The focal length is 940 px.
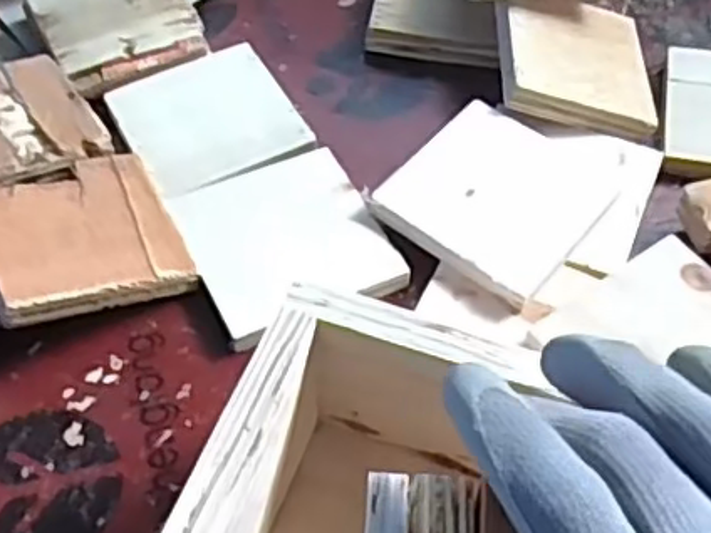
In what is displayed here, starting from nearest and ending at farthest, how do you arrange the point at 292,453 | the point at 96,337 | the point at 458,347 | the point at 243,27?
the point at 458,347
the point at 292,453
the point at 96,337
the point at 243,27

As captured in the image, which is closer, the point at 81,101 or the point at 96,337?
the point at 96,337

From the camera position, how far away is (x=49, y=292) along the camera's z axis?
1.322 ft

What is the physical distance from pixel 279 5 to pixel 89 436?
0.302 m

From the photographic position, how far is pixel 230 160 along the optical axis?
48.3cm

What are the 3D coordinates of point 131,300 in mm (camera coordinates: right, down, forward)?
(-102, 16, 426)

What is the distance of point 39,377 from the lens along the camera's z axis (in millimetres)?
415

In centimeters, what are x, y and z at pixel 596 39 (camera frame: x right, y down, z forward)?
(13.4, -12.7, 53.1)

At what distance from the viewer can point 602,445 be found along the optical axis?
0.242 m

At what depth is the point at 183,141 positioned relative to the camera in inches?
19.40

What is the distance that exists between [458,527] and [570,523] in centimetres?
6.6

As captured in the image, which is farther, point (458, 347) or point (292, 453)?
point (292, 453)

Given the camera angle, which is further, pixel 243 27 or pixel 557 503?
pixel 243 27

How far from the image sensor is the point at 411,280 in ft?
1.467

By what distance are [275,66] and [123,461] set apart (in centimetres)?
25.1

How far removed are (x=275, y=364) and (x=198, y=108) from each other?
231mm

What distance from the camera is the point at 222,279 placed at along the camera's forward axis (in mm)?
439

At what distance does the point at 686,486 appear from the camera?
0.234 m

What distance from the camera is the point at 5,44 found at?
54.4 cm

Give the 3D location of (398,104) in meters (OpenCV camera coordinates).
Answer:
(0.024, -0.090, 0.527)

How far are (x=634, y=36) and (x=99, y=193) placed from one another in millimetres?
314

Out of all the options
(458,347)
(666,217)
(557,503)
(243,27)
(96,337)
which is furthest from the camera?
(243,27)

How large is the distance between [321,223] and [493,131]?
0.333 ft
